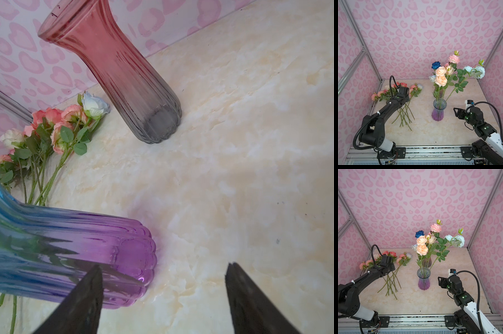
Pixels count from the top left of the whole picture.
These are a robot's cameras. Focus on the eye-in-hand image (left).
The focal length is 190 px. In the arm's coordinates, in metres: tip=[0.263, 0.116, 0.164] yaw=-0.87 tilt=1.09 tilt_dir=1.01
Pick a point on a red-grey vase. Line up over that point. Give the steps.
Red-grey vase: pixel (123, 72)
Going straight down, the gripper lands at: (230, 280)
Error right in the picture ≈ -0.070 m
Error up in the picture ≈ 0.230 m
Picture right, in the arm's axes = (cos(yaw), sin(yaw)) = (cos(-0.87), sin(-0.87)) = (0.645, -0.764)
Picture up, in the arm's axes = (-sin(yaw), cos(yaw)) = (0.764, 0.645)
Move = error right × picture right + error up × picture up = -0.070 × (0.645, -0.764) + 0.230 × (0.764, 0.645) = (0.131, 0.202) m
New position = tip + move = (0.263, 0.116) + (0.131, 0.202) = (0.394, 0.318) m
Distance to move = √(0.131² + 0.202²) = 0.241 m
Lined up before moving (within 0.02 m)? 0.241 ≥ 0.02, so no
